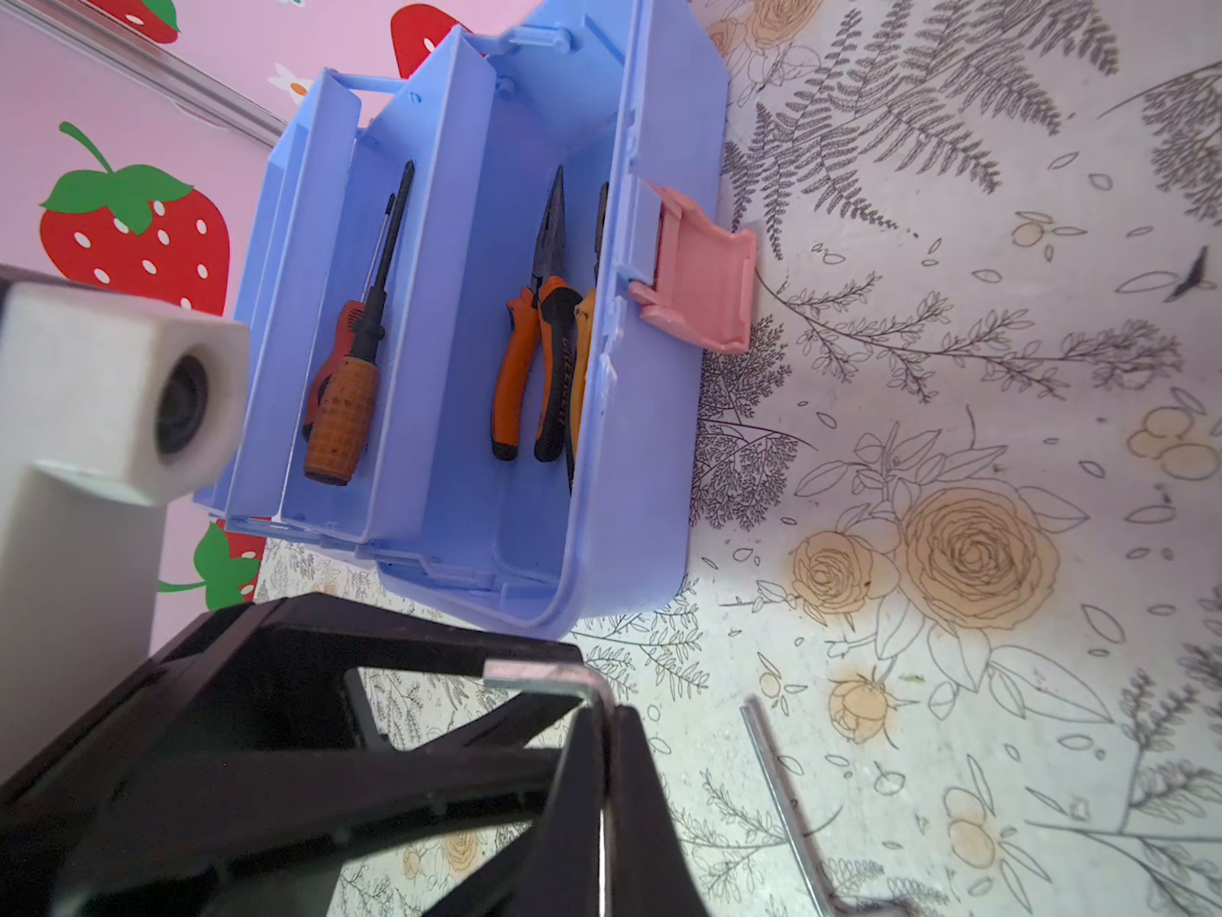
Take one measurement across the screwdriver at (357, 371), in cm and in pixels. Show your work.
Actual size ~ 17.0 cm
Opposite edges: (326, 483), (410, 187)
Size in pixels = sqrt((410 - 326)**2 + (483 - 187)**2) = 308 px
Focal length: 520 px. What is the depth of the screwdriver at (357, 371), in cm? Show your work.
Distance = focal length * actual size / size in pixels = 520 * 17.0 / 308 = 28.7 cm
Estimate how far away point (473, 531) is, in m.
0.294
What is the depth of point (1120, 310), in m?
0.139
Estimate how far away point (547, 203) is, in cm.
31.1
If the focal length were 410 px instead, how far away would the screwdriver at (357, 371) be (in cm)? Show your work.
Distance = focal length * actual size / size in pixels = 410 * 17.0 / 308 = 22.6 cm
